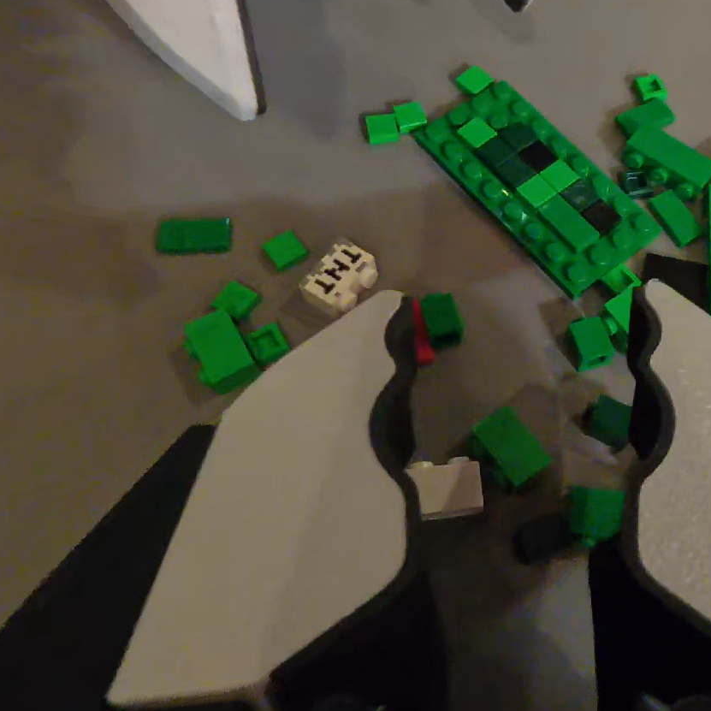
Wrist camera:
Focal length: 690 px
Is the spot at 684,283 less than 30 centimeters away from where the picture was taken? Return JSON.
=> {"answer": true}
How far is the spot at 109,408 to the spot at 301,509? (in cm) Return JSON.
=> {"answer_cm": 9.8}
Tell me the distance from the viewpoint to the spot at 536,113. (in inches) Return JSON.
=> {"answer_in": 7.2}
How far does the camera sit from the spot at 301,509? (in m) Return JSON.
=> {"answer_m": 0.084}
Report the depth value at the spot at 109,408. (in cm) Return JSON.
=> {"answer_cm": 17.1}
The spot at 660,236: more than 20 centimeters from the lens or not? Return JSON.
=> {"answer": false}
